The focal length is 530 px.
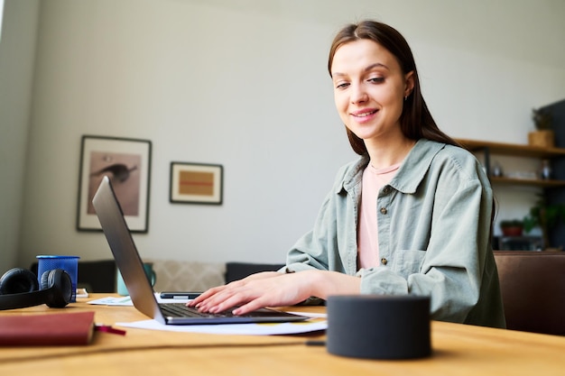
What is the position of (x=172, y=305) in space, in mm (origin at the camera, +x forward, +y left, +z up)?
(1050, 216, -231)

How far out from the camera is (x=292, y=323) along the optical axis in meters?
0.77

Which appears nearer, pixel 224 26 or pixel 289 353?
pixel 289 353

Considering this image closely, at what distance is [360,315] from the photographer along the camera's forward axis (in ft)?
1.55

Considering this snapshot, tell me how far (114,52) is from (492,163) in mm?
3532

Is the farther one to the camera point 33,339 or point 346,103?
point 346,103

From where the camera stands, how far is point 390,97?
4.42ft

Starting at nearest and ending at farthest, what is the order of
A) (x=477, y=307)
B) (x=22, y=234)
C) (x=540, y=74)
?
(x=477, y=307) < (x=22, y=234) < (x=540, y=74)

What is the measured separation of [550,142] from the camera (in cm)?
511

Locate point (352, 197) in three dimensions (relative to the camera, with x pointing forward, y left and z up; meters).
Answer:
(1.45, -0.19, -0.03)

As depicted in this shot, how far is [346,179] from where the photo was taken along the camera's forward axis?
1492 millimetres

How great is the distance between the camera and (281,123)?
437 centimetres

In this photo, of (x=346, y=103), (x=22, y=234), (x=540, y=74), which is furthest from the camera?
(x=540, y=74)

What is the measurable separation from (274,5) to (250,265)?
2.20 metres

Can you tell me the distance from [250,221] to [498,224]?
8.13 ft

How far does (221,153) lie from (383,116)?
288cm

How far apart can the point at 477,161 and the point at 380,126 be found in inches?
11.0

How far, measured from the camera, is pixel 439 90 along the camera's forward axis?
5.00 m

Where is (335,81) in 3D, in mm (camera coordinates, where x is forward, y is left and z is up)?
(1432, -142, 286)

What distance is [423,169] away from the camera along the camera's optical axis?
4.12ft

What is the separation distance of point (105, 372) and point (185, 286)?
11.0ft

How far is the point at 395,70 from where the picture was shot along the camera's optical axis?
1.37 m

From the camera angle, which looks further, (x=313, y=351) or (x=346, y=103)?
(x=346, y=103)
